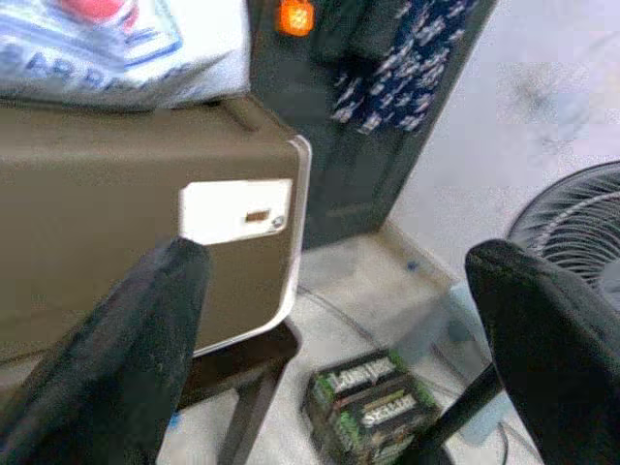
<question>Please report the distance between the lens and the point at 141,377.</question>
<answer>65 mm</answer>
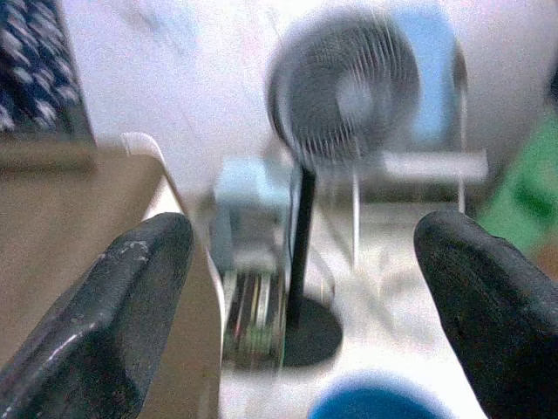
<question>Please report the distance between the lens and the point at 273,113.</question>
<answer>554 mm</answer>
